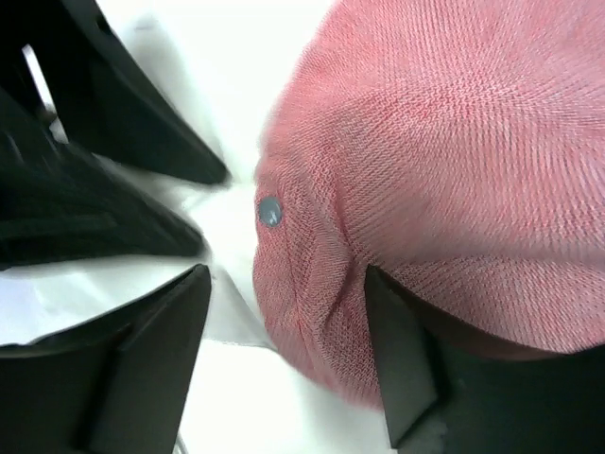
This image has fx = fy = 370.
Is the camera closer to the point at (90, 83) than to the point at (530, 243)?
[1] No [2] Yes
[1] No
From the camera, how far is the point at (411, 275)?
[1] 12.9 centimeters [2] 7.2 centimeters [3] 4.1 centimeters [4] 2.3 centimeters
[1] 12.9 centimeters
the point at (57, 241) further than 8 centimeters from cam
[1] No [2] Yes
[2] Yes
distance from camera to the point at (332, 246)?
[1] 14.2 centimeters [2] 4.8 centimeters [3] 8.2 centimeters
[1] 14.2 centimeters
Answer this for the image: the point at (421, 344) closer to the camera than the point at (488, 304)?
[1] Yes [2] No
[1] Yes
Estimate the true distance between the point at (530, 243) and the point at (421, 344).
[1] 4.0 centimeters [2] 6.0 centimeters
[2] 6.0 centimeters
